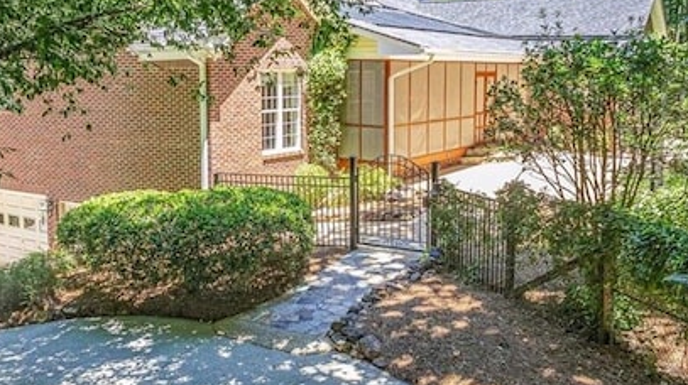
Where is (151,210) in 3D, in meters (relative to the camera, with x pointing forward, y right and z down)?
(9.05, -2.67, 0.24)

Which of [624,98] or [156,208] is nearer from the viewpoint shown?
[624,98]

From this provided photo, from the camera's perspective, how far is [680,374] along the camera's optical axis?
251 inches

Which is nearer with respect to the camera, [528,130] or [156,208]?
[528,130]

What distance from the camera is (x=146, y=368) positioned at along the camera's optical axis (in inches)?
278

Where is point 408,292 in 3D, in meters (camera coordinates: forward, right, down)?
(8.32, 0.78, 1.23)

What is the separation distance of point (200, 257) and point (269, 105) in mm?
6024

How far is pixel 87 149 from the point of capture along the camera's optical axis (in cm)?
1331

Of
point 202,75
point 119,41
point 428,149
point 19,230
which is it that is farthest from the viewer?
point 428,149

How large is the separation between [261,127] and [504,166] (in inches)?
334

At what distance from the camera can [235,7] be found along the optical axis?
17.3 feet

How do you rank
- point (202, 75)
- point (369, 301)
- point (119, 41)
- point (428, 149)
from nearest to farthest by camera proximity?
point (119, 41) < point (369, 301) < point (202, 75) < point (428, 149)

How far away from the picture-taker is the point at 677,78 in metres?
6.62

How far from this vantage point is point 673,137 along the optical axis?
6914 mm

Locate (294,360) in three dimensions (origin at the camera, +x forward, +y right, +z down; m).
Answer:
(7.12, -0.53, 1.77)

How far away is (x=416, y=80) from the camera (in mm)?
17372

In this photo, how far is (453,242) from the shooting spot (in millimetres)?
9028

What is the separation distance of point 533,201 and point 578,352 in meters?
1.73

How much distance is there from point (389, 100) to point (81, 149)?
7121mm

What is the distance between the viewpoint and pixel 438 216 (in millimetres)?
9305

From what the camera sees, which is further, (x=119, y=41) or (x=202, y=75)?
(x=202, y=75)

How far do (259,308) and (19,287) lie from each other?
3929 millimetres

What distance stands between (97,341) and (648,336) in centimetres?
608
